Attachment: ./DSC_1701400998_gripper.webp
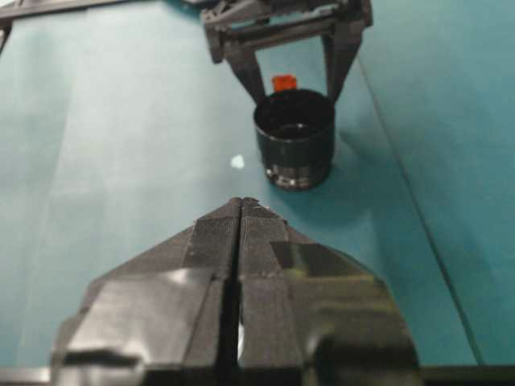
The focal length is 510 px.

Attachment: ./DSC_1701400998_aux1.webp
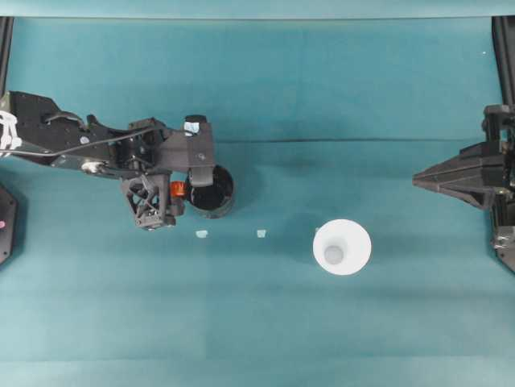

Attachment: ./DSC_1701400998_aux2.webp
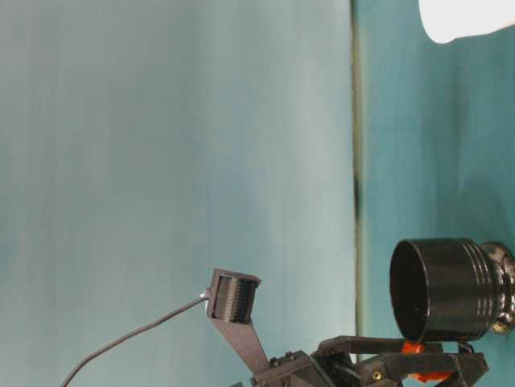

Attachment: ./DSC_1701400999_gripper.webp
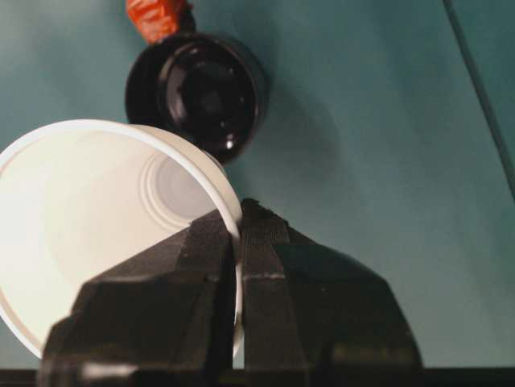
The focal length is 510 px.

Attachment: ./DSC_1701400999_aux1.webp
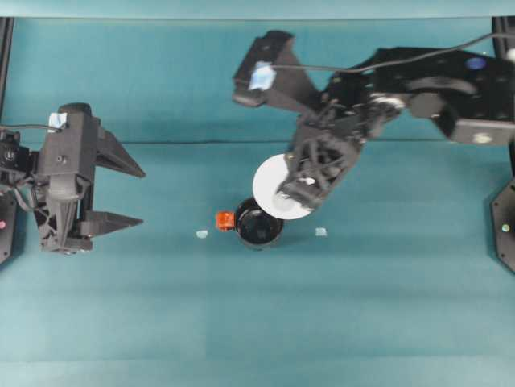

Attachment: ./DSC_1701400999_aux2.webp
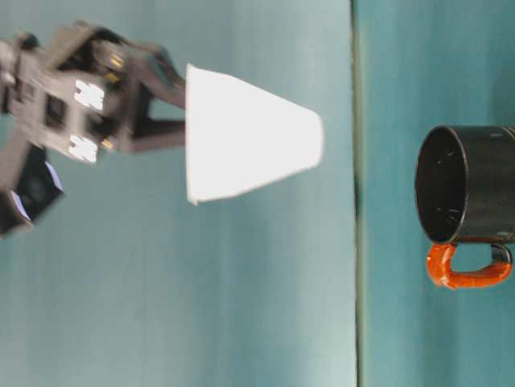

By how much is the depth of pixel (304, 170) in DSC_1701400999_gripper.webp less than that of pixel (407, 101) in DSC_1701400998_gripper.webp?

20.9 cm.

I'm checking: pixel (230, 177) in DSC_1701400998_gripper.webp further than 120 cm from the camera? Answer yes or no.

No.

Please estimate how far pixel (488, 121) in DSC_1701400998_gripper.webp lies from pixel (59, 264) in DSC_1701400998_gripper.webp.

About 43.7 cm.

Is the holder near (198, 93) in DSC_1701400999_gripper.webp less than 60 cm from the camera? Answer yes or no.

Yes.

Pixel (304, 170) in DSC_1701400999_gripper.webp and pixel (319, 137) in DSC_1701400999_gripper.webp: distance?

About 2.4 cm.

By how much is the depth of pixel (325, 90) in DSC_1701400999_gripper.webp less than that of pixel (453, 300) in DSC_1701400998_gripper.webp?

6.2 cm.

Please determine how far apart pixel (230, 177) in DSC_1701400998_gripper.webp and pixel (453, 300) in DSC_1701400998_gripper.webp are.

About 23.2 cm.

